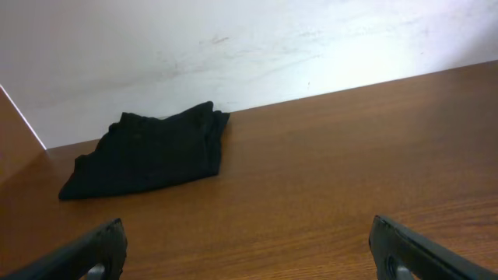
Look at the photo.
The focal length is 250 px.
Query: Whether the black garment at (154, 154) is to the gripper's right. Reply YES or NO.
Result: NO
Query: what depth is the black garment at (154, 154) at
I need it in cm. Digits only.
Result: 48.3
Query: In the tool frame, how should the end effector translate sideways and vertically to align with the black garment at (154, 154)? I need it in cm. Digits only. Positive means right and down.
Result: [-18.3, 16.3]
